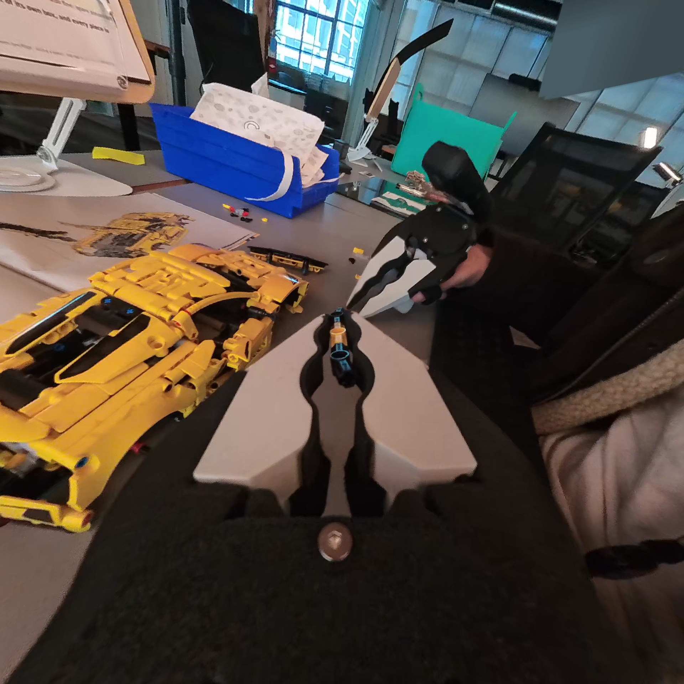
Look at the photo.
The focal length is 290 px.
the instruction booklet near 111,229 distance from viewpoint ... 13.4 in.
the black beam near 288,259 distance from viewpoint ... 14.7 in.
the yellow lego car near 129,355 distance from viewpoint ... 6.2 in.
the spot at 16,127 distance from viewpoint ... 78.4 in.
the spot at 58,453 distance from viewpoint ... 4.9 in.
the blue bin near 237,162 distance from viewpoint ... 19.4 in.
